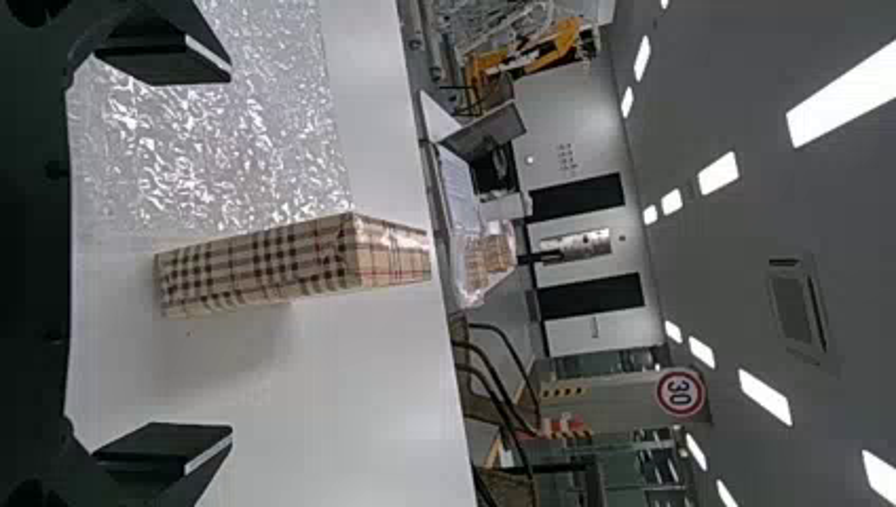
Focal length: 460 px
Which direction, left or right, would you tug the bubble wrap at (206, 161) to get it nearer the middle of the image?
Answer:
right
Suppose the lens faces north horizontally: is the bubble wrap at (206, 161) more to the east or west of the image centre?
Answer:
west
